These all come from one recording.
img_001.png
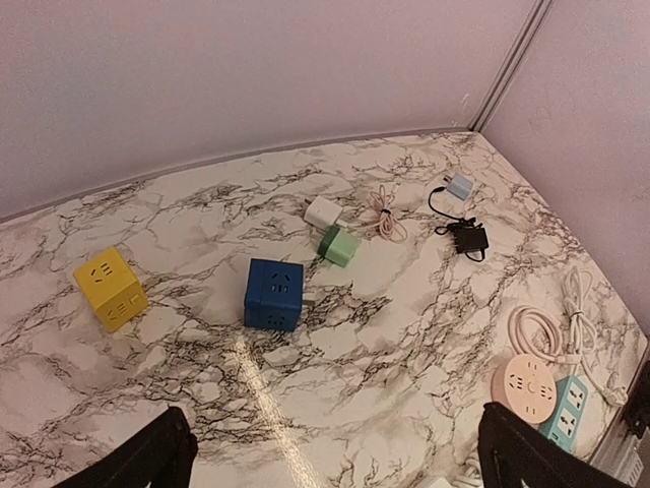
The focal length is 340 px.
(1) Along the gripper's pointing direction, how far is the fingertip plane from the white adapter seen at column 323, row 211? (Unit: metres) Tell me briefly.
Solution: About 0.396 m.
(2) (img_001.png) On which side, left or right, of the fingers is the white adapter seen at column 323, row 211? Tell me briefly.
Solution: Left!
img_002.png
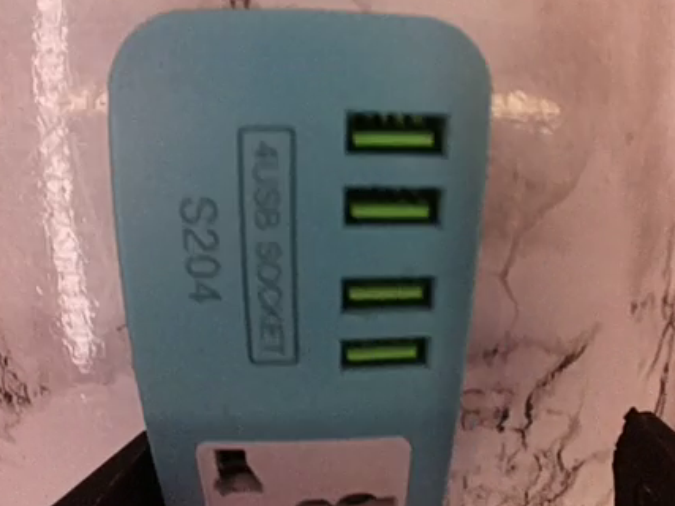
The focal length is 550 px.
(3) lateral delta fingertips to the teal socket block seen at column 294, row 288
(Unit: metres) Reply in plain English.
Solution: 0.012 m to the left to line up with the teal socket block seen at column 294, row 288.
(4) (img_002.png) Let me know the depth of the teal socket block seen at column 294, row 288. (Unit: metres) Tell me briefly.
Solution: I'd estimate 0.065 m.
